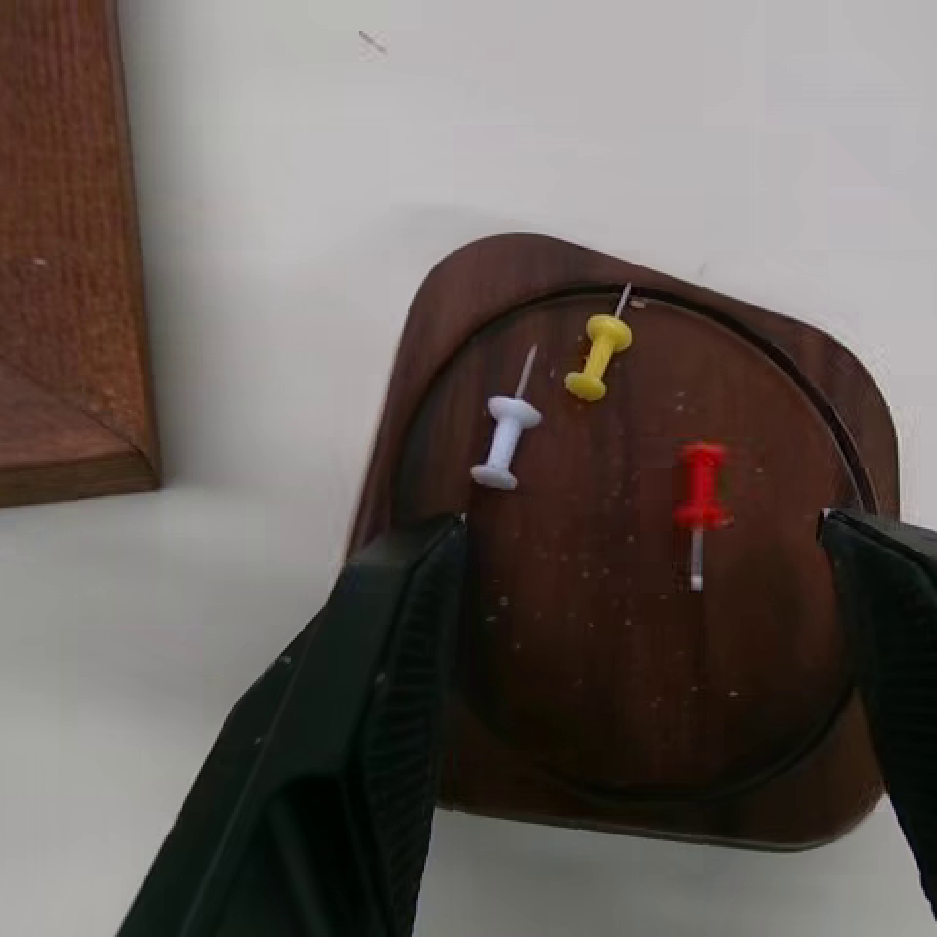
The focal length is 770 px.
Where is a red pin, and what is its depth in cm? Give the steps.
Position in the image: (701, 512)
Edges: (700, 444), (700, 590)
Apparent size = 590 - 444 = 146 px
Physical size: about 2.5 cm
Depth = focal length * physical size / apparent size = 770 * 2.5 / 146 = 13.2 cm
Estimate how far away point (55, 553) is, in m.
0.103
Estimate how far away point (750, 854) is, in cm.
11.7
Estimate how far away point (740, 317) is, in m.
0.143
